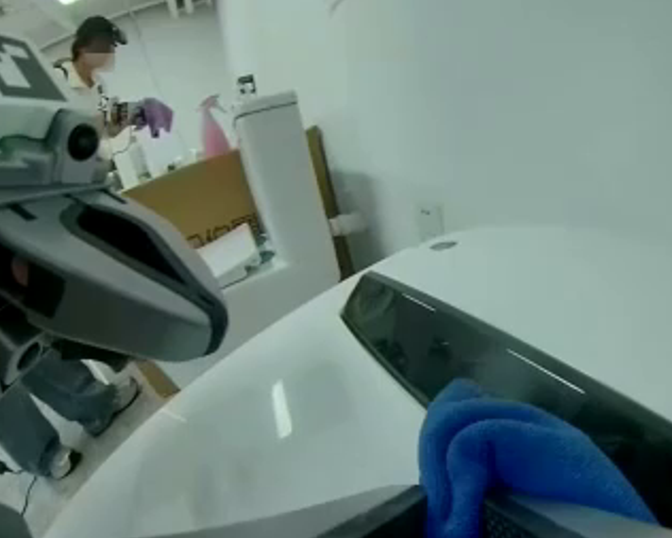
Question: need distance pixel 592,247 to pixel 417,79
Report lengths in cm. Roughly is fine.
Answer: 41 centimetres.

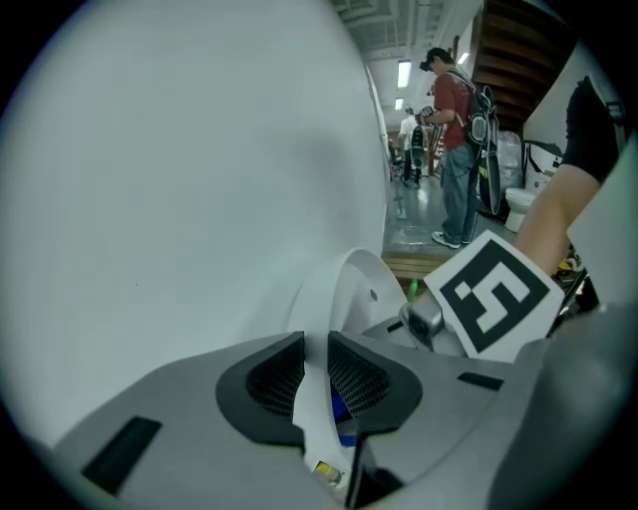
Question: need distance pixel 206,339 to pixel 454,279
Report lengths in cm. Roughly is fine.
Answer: 20 centimetres.

